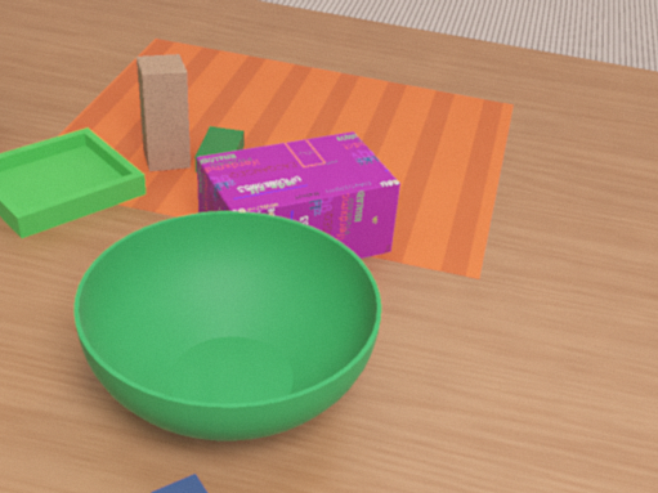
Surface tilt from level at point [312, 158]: 0°
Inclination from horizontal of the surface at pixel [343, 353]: 47°
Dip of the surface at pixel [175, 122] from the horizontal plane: 90°
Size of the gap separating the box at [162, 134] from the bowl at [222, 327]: 6.3 inches
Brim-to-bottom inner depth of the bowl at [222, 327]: 2.6 inches
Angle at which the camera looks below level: 36°
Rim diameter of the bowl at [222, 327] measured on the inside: 6.7 inches
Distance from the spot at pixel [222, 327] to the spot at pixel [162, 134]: 8.1 inches
